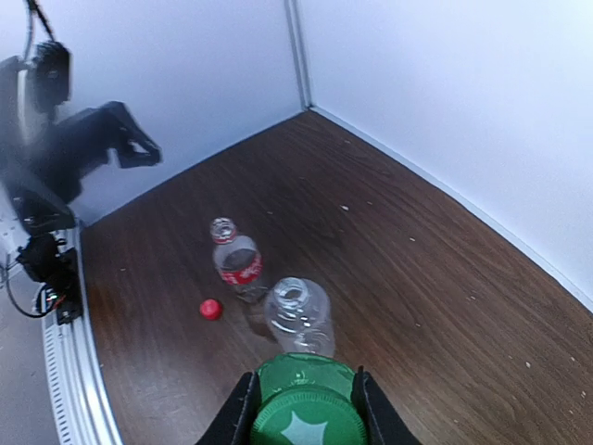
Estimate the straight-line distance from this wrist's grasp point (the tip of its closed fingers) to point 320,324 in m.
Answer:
0.207

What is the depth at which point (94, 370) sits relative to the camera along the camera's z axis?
1.342ft

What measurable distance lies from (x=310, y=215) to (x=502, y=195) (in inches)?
13.90

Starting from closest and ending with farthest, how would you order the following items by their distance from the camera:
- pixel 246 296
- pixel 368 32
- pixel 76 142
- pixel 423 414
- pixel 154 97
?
pixel 76 142 → pixel 423 414 → pixel 246 296 → pixel 368 32 → pixel 154 97

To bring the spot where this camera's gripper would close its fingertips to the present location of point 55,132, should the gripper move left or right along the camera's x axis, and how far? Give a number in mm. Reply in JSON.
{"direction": "left", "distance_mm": 212}

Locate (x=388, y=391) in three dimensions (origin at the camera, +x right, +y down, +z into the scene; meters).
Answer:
(0.113, 0.220, 0.354)

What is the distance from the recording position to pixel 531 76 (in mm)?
325

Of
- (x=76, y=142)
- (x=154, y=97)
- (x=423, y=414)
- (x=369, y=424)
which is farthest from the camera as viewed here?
(x=154, y=97)

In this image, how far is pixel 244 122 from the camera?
32.05 inches

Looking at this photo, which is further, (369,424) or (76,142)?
(76,142)

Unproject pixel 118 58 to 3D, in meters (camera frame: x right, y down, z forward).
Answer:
(-0.389, -0.344, 0.530)

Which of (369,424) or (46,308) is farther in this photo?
(46,308)

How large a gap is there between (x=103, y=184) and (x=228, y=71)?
0.415 metres

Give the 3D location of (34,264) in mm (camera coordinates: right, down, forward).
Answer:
(-486, 81, 427)

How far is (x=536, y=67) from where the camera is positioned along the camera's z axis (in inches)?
12.26

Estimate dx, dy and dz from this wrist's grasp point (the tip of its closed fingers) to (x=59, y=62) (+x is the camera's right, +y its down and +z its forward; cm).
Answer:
(-18.5, -17.5, 7.7)

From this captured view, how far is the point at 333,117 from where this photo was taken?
80.1 centimetres

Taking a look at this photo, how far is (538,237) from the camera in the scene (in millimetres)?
437

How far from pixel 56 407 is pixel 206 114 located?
724 millimetres

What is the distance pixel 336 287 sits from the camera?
1.538 ft

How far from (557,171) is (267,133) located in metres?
0.652

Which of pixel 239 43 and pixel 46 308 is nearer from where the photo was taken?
pixel 46 308

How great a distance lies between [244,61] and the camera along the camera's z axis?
71.2 cm

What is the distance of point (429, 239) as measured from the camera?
0.502 m

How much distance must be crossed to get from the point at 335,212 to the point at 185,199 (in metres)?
0.330

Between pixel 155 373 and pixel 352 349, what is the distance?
297mm

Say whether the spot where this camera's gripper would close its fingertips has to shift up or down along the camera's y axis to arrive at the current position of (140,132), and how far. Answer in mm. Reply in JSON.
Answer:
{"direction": "up", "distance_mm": 132}
